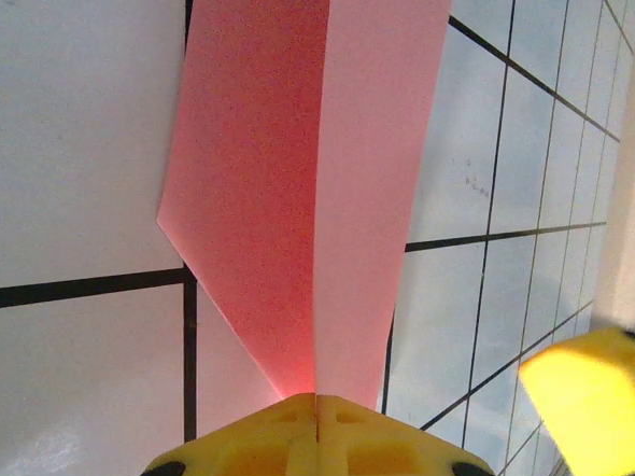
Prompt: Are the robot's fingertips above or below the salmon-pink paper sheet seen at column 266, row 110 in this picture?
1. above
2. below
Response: 2

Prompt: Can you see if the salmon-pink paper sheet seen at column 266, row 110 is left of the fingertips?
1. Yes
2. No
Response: 1

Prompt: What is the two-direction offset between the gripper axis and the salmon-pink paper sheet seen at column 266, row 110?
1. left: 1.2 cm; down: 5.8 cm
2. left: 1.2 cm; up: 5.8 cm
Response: 2

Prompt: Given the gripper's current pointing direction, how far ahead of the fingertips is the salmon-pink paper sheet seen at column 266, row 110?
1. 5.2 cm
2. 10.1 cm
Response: 1

